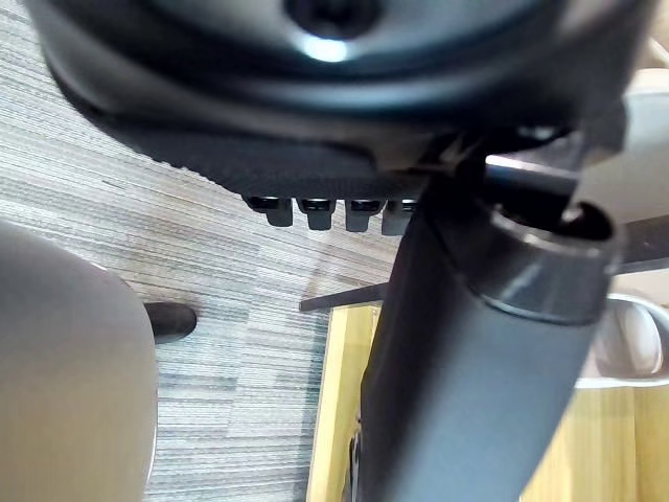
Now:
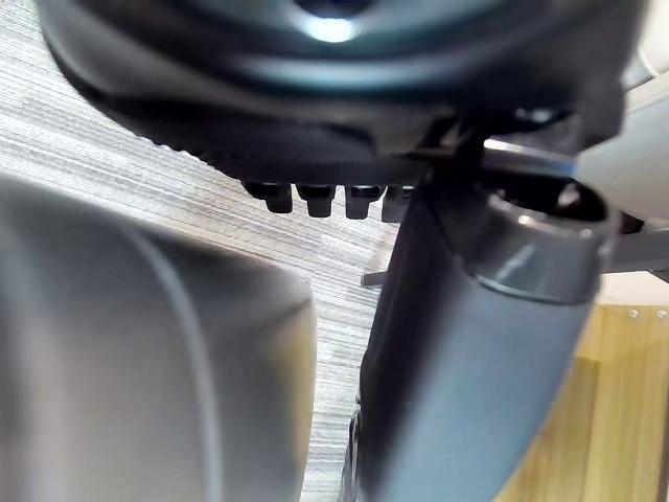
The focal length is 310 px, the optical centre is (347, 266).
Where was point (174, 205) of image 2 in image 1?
[105, 253]
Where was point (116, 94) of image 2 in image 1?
on the gripper
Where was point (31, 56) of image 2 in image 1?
out of view
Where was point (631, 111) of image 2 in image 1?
hidden
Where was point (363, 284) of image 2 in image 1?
[301, 310]
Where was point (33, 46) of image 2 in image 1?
out of view
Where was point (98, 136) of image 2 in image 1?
[26, 194]
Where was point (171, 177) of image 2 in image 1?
[102, 226]
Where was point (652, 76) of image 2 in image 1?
hidden
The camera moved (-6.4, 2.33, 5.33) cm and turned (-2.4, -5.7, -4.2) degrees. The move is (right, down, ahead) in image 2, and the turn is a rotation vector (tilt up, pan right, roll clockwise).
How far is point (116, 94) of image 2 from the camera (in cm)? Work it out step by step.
Match in image 1: it moves with the camera, so can't triangulate
Depth by eye ≈ 4.6 cm
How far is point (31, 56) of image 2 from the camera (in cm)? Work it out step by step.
Match in image 1: out of view, so can't triangulate
Depth by eye ≈ 38.1 cm
